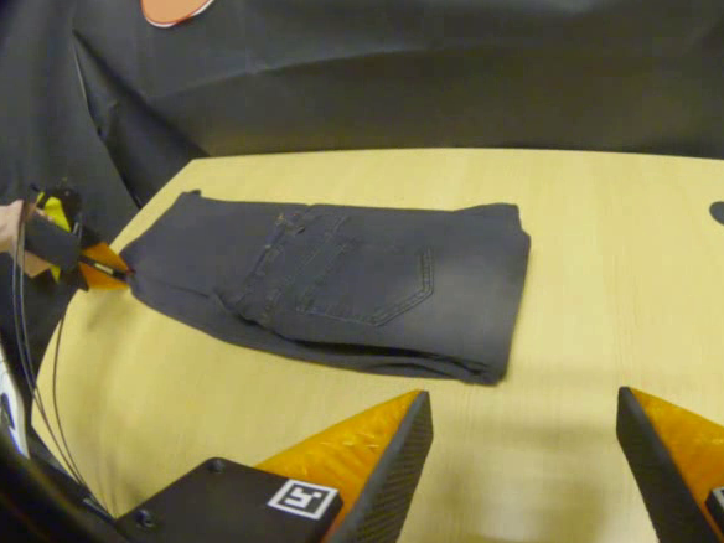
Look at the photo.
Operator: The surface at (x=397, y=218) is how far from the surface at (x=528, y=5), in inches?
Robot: 13.4 inches or so.
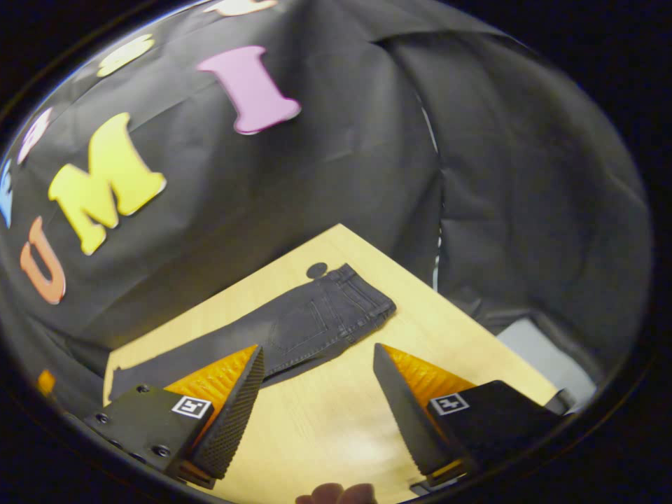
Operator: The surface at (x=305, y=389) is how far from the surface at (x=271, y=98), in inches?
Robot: 25.5 inches or so.
